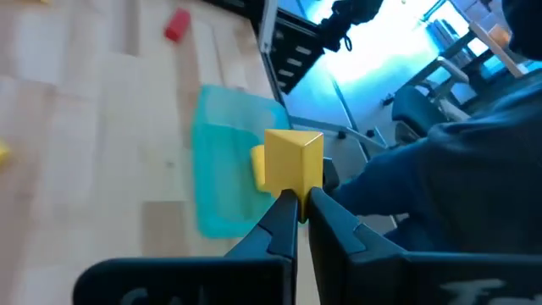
Point (x=498, y=81) from the teal tray @ (x=229, y=161), distance in centimetres? Number only. -> 306.2
What's the camera's distance to the yellow block @ (x=292, y=161) in centimetres? Number only. -> 10.8
quick check: point (x=343, y=111) or the teal tray @ (x=229, y=161) closer to cam? -> teal tray @ (x=229, y=161)
